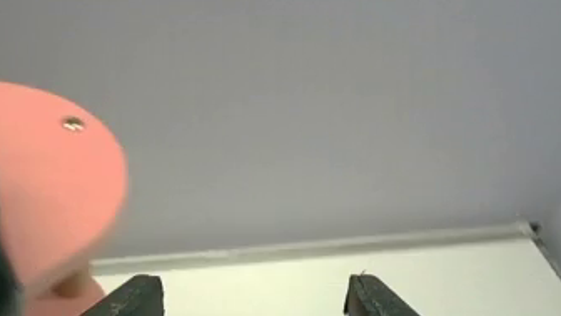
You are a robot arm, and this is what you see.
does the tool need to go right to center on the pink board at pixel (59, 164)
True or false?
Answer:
false
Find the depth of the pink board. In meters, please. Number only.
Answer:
0.394
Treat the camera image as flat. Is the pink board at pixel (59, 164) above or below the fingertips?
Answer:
above
